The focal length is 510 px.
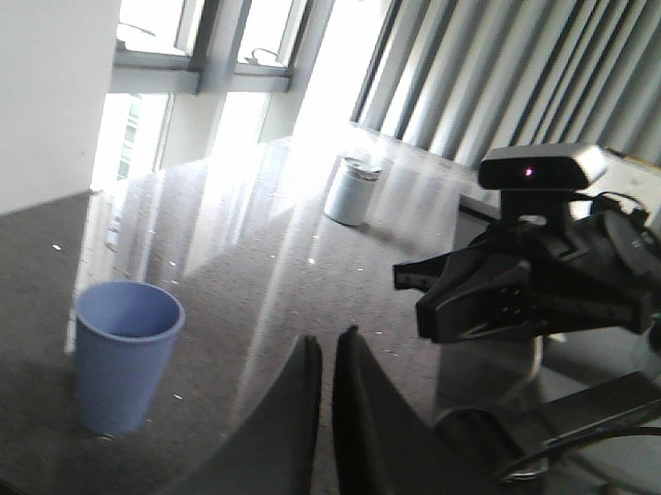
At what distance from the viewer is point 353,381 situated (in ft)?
0.29

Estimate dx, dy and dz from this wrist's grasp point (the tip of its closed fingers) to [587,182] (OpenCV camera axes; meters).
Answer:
(0.154, -0.060, 0.191)

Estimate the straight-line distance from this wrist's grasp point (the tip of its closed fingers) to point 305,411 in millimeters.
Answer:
37

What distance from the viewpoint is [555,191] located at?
0.32 metres

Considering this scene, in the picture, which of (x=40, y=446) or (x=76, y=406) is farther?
(x=76, y=406)

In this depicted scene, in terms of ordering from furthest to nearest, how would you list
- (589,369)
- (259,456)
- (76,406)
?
(589,369)
(76,406)
(259,456)

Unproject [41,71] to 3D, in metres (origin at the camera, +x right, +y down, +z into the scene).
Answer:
(-0.355, -0.191, 0.631)

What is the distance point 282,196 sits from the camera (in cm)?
113.6

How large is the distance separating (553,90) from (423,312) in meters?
2.48

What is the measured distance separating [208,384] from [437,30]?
7.698 feet

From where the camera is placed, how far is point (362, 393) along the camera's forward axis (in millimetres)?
86

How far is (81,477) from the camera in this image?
384 millimetres

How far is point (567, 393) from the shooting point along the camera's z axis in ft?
2.52

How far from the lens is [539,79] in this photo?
2453 millimetres

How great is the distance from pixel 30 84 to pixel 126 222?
0.23m

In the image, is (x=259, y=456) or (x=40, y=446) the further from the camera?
(x=40, y=446)

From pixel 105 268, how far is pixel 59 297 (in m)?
0.08

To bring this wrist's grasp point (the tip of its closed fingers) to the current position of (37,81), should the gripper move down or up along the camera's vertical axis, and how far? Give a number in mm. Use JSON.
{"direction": "up", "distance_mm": 211}

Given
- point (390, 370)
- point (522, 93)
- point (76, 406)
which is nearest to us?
point (76, 406)

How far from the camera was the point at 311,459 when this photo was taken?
0.07m

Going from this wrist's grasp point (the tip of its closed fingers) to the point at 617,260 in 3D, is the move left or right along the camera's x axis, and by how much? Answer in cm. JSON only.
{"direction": "right", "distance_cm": 18.5}

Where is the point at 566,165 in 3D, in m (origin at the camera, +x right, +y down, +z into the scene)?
(0.143, -0.037, 0.313)

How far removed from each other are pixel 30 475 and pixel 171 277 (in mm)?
327

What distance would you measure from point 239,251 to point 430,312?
1.860ft

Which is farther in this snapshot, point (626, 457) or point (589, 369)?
point (589, 369)

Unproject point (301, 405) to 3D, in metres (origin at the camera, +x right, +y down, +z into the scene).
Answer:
(-0.005, 0.028, 0.081)

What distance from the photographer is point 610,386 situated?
617 mm
